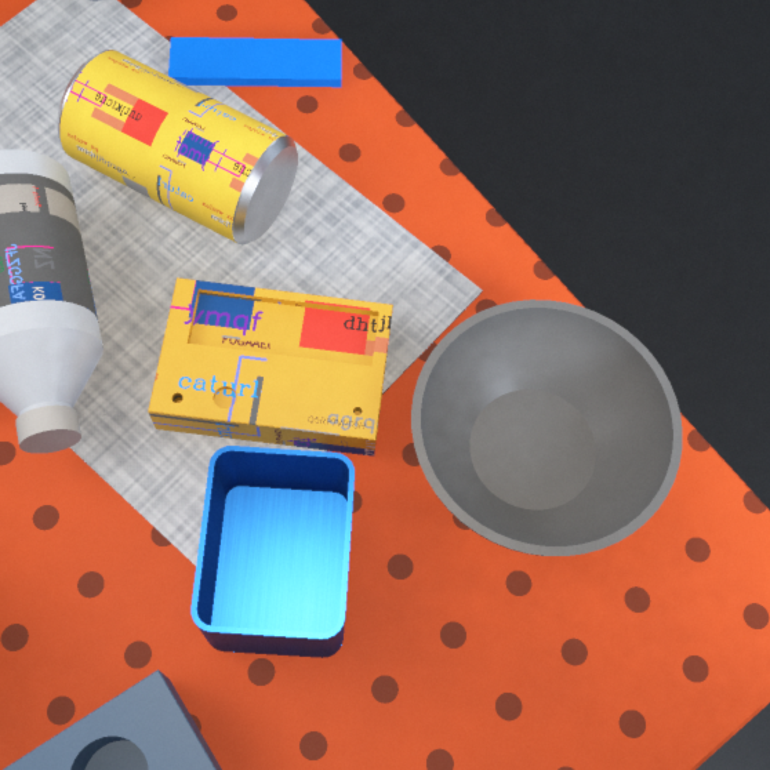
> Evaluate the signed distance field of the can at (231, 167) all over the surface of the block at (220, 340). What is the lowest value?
3 centimeters
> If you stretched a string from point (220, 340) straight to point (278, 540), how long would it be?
11 centimeters
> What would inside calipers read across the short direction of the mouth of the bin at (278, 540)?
6 centimeters
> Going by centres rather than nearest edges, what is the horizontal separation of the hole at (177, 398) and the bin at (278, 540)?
10 centimeters
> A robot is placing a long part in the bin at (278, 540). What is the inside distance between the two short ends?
8 centimeters
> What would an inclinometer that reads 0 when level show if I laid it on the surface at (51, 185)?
52°
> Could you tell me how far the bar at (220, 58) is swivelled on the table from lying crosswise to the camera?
1°
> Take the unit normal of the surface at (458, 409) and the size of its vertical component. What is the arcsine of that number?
44°
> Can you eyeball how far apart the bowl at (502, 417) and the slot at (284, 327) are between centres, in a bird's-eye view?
15 centimeters
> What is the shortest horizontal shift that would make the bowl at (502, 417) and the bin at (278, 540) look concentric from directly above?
15 centimeters
